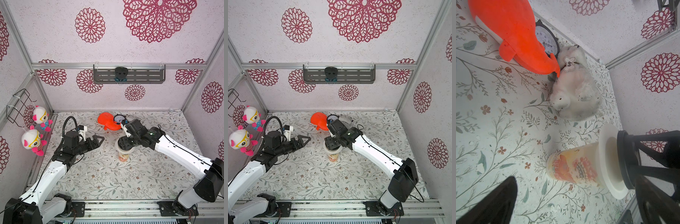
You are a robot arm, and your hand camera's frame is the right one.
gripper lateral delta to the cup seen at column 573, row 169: left: 1 cm
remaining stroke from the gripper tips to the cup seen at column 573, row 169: 11 cm
